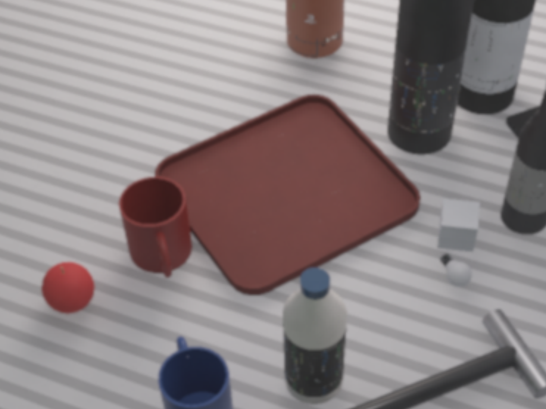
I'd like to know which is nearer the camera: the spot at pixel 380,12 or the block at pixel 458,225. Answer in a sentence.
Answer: The block at pixel 458,225 is in front.
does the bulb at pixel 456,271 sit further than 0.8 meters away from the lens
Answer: yes
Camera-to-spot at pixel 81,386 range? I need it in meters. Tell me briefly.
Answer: 1.11 meters, roughly.
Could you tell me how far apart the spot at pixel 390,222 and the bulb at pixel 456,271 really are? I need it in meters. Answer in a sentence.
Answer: My estimate is 0.11 meters.
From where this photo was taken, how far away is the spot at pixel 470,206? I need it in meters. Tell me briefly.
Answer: 1.22 meters or so.
